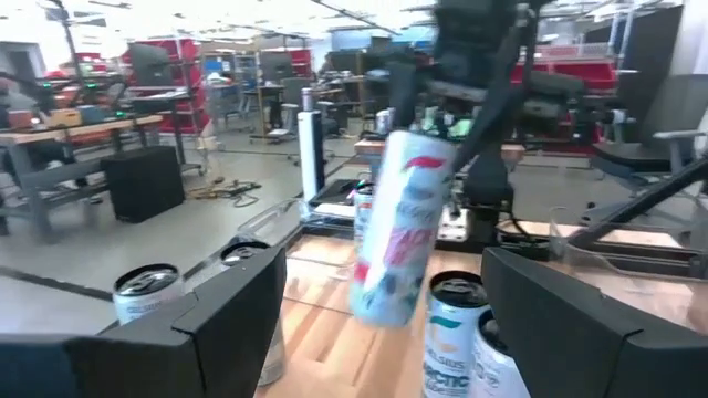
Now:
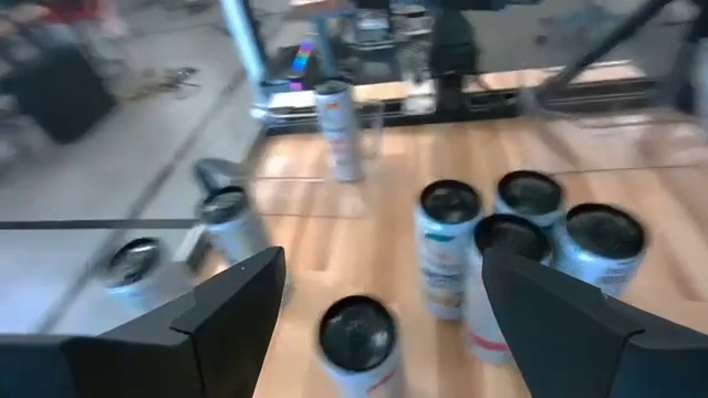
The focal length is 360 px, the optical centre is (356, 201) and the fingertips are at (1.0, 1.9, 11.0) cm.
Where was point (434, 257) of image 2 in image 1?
[437, 347]
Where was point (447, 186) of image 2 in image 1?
[461, 277]
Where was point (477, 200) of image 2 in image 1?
[488, 293]
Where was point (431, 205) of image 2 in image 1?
[441, 290]
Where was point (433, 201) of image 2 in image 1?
[443, 287]
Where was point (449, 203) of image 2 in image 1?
[459, 291]
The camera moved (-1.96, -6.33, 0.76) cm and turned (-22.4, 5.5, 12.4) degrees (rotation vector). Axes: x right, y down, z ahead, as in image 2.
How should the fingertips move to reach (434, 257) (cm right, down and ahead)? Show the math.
Match in image 1: (437, 347)
Lens distortion: small
Corrected for the turn = (437, 347) rotated by (22.4, -5.5, -12.4) degrees = (409, 184)
Disparity in y = 184 - 257 = -73 px
Pixels from centre = 184 - 201 = -17 px
Depth = (focal length * move down - pixels from centre * move ahead) / disparity = (360 * (-6.33) - (-17) * 0.76) / (-73) = (-2278.8 - (-12.92)) / (-73) = -2265.88 / (-73) = 31.0 cm
Right of the camera = (x - centre x) * depth / focal length = (434 - 356) * 31.0 / 360 = 6.7 cm
Down from the camera = (y - centre y) * depth / focal length = (257 - 201) * 31.0 / 360 = 4.8 cm
Offset = (right, down, depth) - fingertips = (6.7, 4.8, 31.0) - (1.0, 1.9, 11.0) = (5.7, 2.9, 20.0) cm
Between the fingers? no
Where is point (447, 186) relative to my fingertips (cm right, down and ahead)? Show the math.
Match in image 1: (461, 277)
Lens distortion: small
Corrected for the turn = (461, 277) rotated by (22.4, -5.5, -12.4) degrees = (423, 115)
Disparity in y = 115 - 186 = -71 px
Pixels from centre = 115 - 201 = -86 px
Depth = (focal length * move down - pixels from centre * move ahead) / disparity = (360 * (-6.33) - (-86) * 0.76) / (-71) = (-2278.8 - (-65.36)) / (-71) = -2213.44 / (-71) = 31.2 cm
Right of the camera = (x - centre x) * depth / focal length = (447 - 356) * 31.2 / 360 = 7.9 cm
Down from the camera = (y - centre y) * depth / focal length = (186 - 201) * 31.2 / 360 = -1.3 cm
Offset = (right, down, depth) - fingertips = (7.9, -1.3, 31.2) - (1.0, 1.9, 11.0) = (6.9, -3.2, 20.2) cm
Between the fingers? no
